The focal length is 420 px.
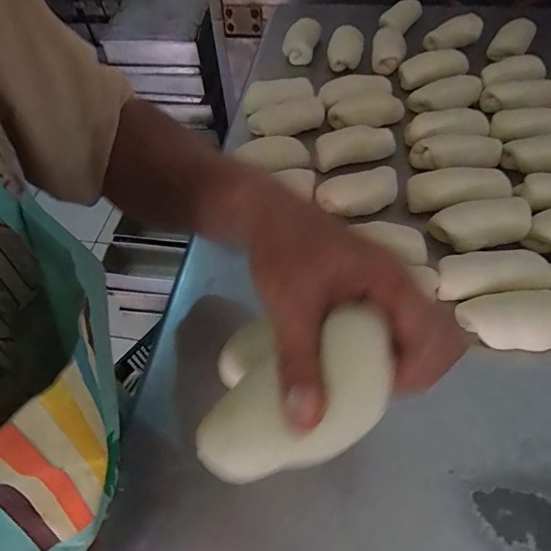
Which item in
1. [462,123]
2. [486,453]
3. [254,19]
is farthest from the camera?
[254,19]

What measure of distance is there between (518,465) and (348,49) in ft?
2.290

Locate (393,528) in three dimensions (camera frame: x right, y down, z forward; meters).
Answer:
(0.096, 0.207, 0.343)

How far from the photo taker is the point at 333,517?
353 mm

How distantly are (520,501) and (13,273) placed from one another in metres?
0.419

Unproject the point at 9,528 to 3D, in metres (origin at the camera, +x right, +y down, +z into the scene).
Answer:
(-0.139, 0.132, 0.219)

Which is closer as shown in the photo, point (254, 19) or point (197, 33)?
point (254, 19)

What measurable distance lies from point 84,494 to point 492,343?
391mm

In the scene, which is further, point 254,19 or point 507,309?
point 254,19

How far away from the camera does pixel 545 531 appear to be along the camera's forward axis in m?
0.337

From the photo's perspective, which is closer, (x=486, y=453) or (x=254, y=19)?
(x=486, y=453)

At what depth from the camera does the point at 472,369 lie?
41.9cm

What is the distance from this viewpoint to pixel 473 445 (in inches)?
14.81

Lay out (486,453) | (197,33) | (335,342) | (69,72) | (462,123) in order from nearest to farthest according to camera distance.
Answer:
(335,342) → (69,72) → (486,453) → (462,123) → (197,33)

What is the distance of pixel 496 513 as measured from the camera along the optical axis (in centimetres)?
34.6

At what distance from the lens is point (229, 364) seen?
0.290 m

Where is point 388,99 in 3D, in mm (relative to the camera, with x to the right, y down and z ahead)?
(178, -277, 659)

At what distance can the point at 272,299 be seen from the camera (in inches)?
8.16

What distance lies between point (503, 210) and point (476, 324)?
0.151m

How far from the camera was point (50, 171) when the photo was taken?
289mm

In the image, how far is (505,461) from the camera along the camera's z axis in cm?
36.8

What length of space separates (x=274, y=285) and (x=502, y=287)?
34.3 centimetres

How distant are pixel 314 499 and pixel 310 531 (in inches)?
0.96
